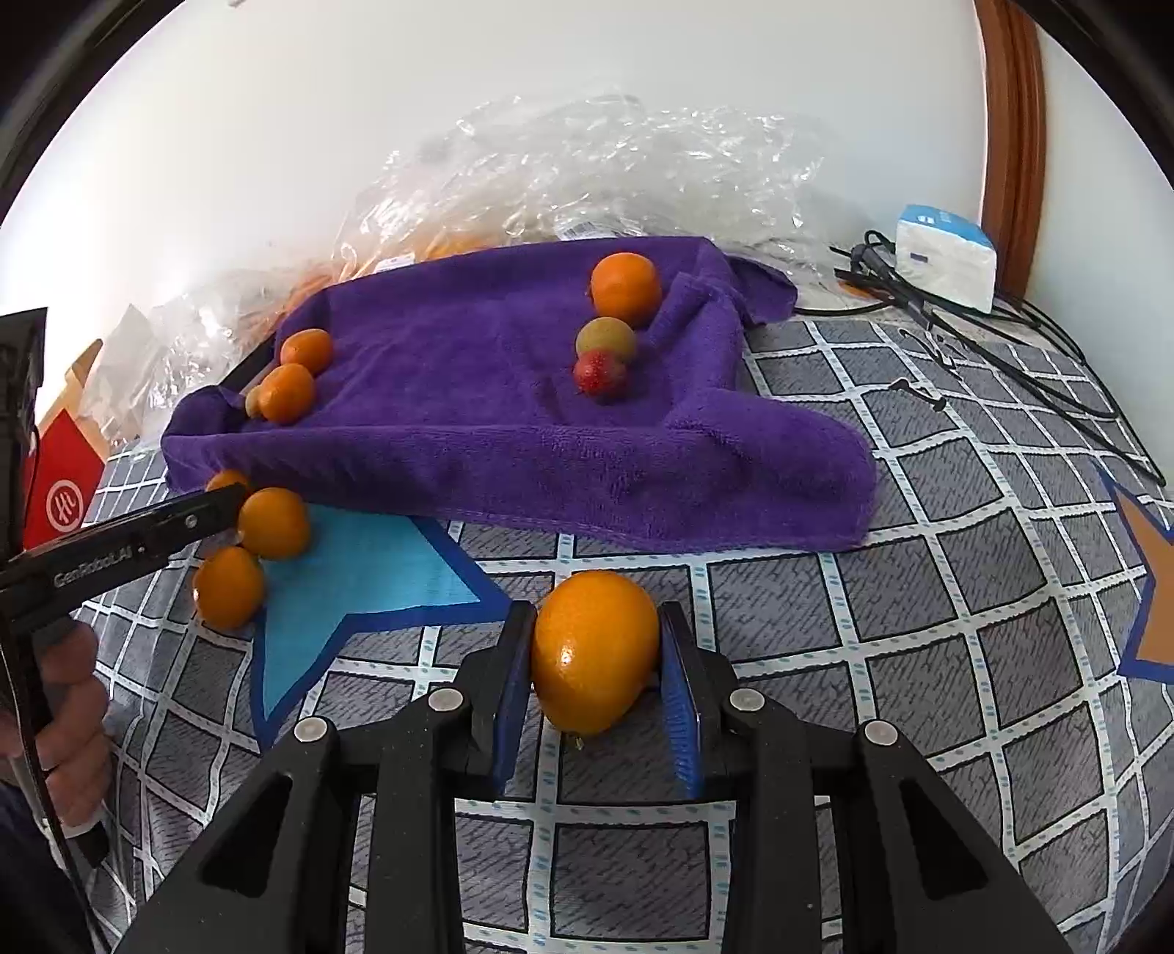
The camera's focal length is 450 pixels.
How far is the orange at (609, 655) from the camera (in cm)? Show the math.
Physical size: about 2.9 cm
Edges: (533, 641), (654, 664)
Size in the image = sqrt((654 - 533)^2 + (664 - 641)^2) = 123 px
Distance = focal length * physical size / size in the image = 450 * 2.9 / 123 = 10.6 cm
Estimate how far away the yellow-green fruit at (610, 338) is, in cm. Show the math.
Physical size: about 2.7 cm
Edges: (578, 334), (637, 342)
Size in the image = sqrt((637 - 578)^2 + (342 - 334)^2) = 60 px
Distance = focal length * physical size / size in the image = 450 * 2.7 / 60 = 20.2 cm
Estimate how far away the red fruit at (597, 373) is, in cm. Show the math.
Physical size: about 2.2 cm
Edges: (573, 373), (626, 373)
Size in the image = 626 - 573 = 53 px
Distance = focal length * physical size / size in the image = 450 * 2.2 / 53 = 18.7 cm
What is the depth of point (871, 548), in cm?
12.8
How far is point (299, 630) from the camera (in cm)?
13.9
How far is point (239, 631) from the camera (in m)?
0.139
